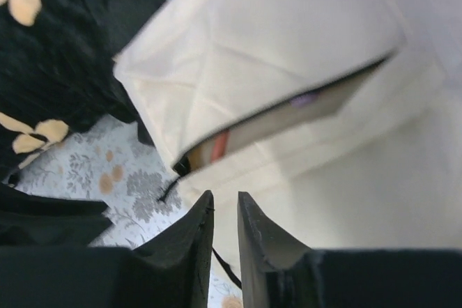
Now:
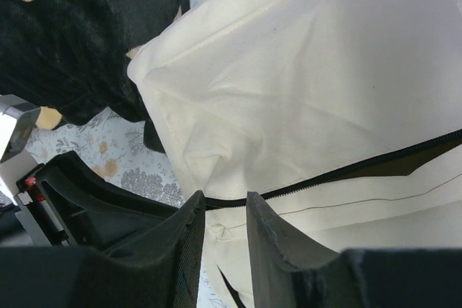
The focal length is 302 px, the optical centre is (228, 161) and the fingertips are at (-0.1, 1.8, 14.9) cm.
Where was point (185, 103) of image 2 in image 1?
[158, 86]
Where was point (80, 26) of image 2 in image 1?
[72, 40]
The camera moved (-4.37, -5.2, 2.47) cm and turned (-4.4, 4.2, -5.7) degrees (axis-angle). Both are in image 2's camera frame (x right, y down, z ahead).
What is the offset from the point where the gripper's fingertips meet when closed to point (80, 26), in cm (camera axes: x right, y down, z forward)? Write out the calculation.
Same point in image 1: (72, 40)
Lens distortion: small
With the camera's turn undone = (72, 40) rotated by (4.4, -4.2, 5.7) degrees = (51, -11)
Disparity in y = -11 − 26 = -37 px
Pixels from centre = -11 − 161 = -172 px
Depth = (focal length × move down − pixels from centre × move ahead) ÷ disparity = (302 × (-5.2) − (-172) × 2.47) ÷ (-37) = (-1570.4 − (-424.84)) ÷ (-37) = -1145.56 ÷ (-37) = 31.0 cm
Right of the camera ≈ -15.3 cm
Down from the camera ≈ -14.0 cm
From the fingertips = (right, down, depth) − fingertips = (-15.3, -14.0, 31.0) − (-0.1, 1.8, 14.9) = (-15.2, -15.8, 16.1) cm
Would the fingertips close on that exact spot? no
